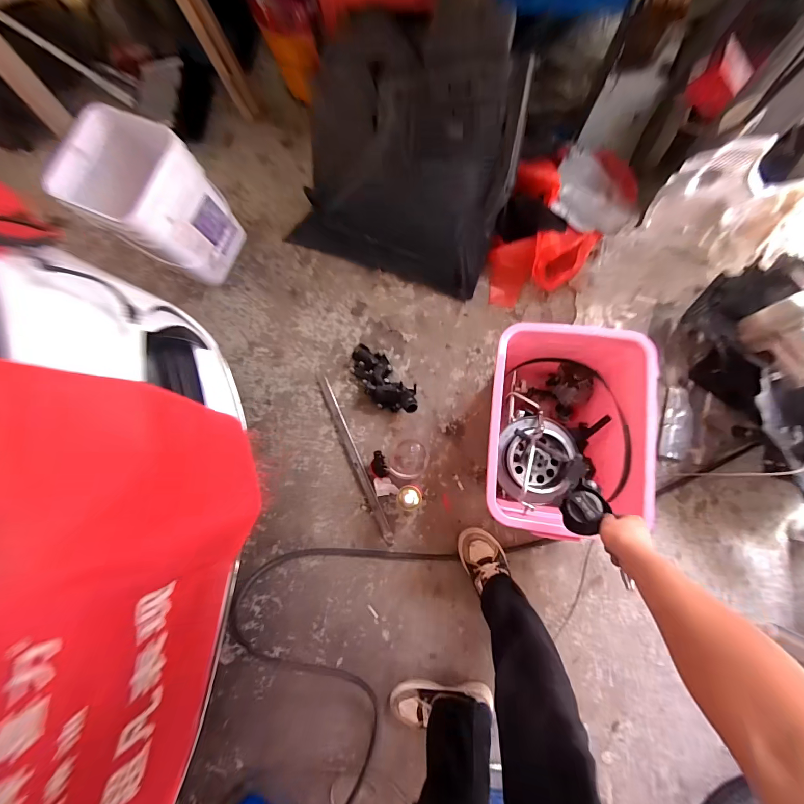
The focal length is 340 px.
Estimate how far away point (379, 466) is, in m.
0.99
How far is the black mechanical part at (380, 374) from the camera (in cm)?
104.4
